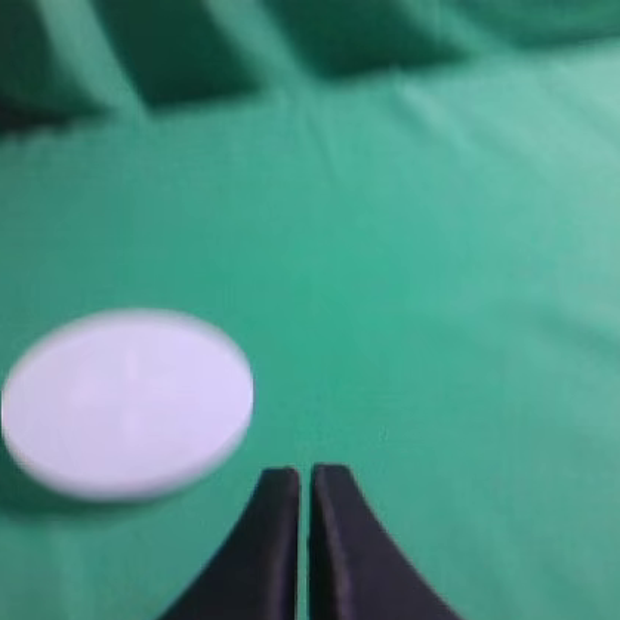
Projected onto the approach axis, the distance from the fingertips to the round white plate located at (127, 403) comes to 8.5 in.
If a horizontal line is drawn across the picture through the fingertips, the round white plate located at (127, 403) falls above it.
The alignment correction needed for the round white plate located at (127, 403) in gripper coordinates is 3.3 in left and 3.4 in down.
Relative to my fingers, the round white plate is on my left.
